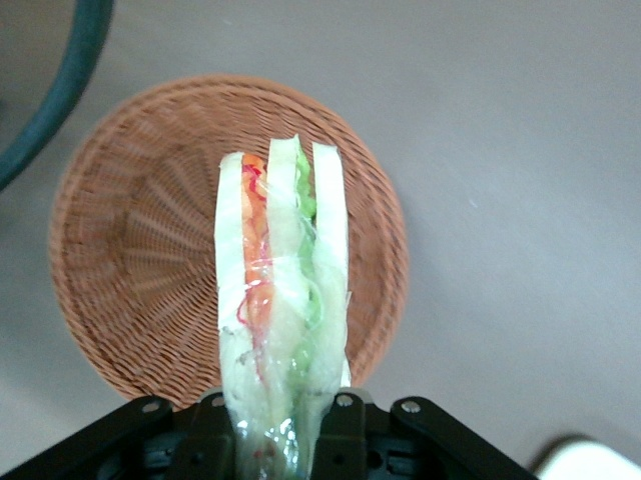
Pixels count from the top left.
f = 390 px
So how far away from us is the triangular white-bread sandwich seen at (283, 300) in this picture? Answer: 0.122 m
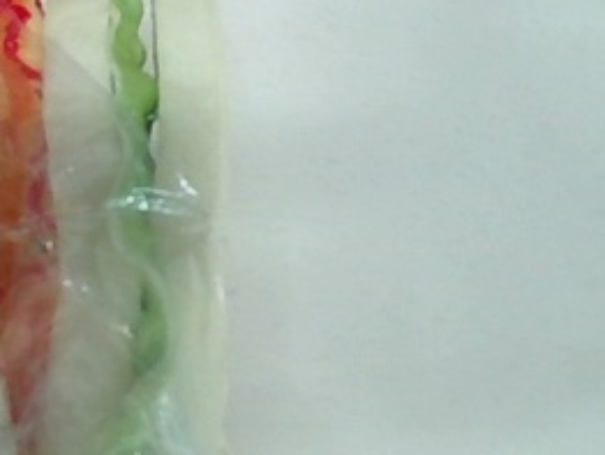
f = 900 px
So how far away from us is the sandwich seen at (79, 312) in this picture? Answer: 0.116 m
